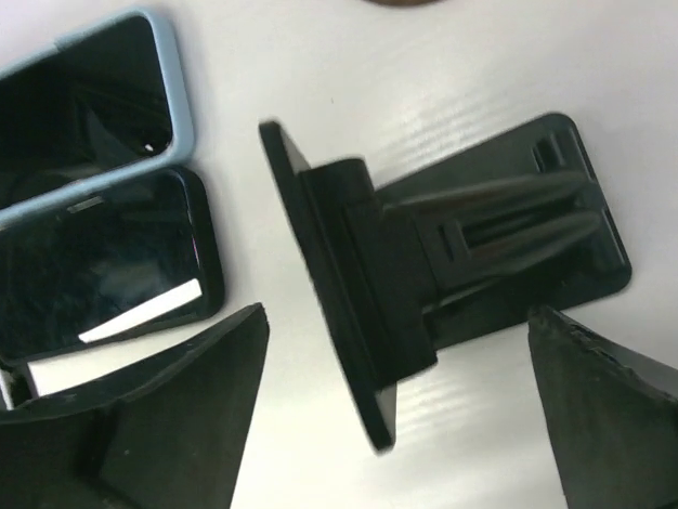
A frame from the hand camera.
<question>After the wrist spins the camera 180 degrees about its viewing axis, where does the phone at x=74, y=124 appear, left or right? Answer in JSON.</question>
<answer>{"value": "right"}</answer>
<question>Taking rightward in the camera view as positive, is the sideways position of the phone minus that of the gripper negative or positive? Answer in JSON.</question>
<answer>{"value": "negative"}</answer>
